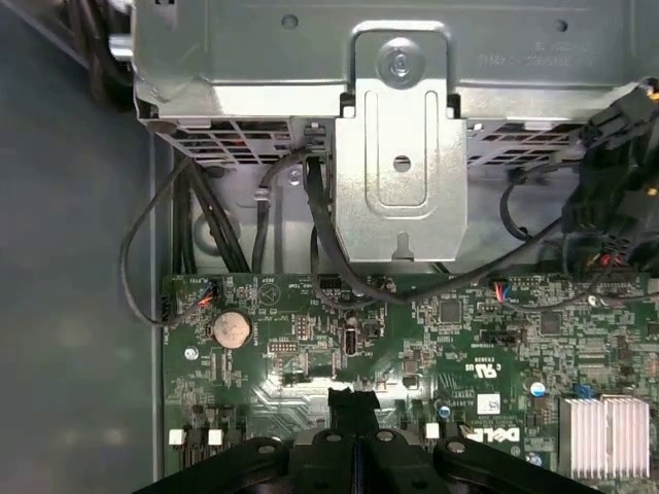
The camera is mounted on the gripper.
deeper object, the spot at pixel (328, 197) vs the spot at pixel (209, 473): the spot at pixel (328, 197)
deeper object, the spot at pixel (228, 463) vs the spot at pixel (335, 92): the spot at pixel (335, 92)
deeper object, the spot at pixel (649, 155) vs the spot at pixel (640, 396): the spot at pixel (640, 396)
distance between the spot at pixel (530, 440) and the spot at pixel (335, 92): 22.1 cm
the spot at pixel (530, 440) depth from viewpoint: 23.4 cm
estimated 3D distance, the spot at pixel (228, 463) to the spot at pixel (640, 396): 24.9 cm
